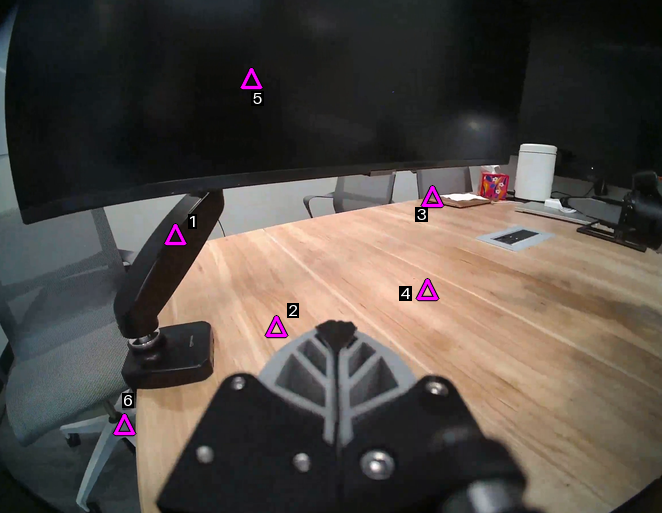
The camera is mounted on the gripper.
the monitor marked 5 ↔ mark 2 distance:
12.5 inches
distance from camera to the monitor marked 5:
9.2 inches
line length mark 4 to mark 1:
16.1 inches
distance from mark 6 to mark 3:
63.4 inches
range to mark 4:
19.4 inches
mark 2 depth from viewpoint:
16.1 inches
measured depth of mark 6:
31.3 inches
